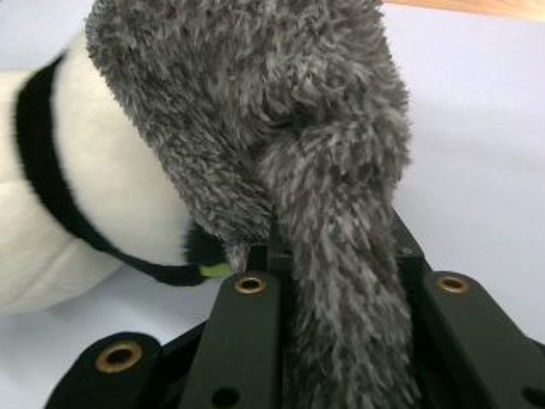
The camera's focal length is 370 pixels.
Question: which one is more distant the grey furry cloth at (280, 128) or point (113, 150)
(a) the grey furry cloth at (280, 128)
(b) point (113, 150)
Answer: b

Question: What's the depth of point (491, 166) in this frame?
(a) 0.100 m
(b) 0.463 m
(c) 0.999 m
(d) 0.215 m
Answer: d

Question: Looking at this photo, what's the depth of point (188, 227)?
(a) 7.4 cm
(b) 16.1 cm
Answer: b

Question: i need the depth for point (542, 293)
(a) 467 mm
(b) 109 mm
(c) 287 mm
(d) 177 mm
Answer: d

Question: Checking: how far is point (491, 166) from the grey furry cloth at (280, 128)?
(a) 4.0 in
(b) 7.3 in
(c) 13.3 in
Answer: b

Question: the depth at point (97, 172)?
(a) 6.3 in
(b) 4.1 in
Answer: a

